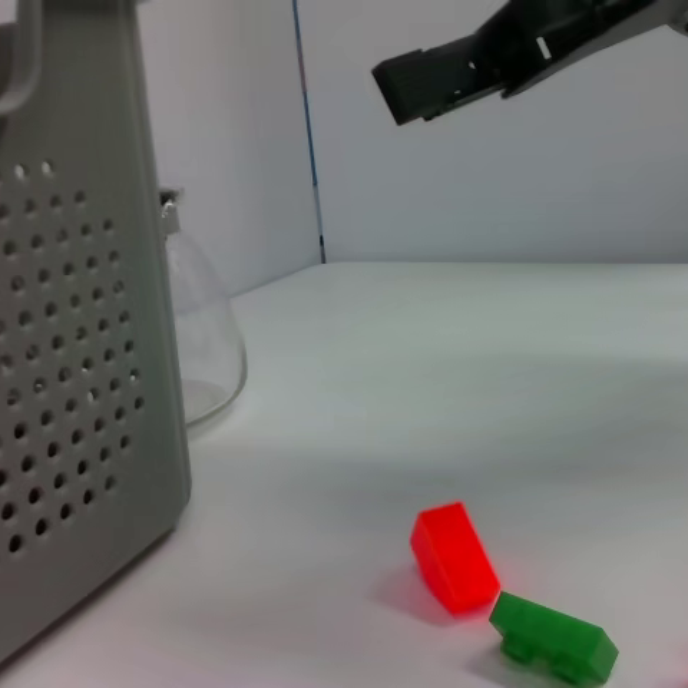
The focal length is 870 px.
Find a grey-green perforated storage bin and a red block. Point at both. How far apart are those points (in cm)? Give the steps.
Grey-green perforated storage bin: at (69, 459), depth ≈ 27.1 cm
Red block: at (455, 565), depth ≈ 27.2 cm
Difference across the image ≈ 12.4 cm
Depth difference = 27.2 - 27.1 = 0.1 cm
Total distance = sqrt(difference across the image^2 + depth difference^2) = sqrt(12.4^2 + 0.1^2) = 12.4 cm
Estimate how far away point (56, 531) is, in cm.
26.8
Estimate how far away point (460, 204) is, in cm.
80.8
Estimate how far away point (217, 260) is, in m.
0.73
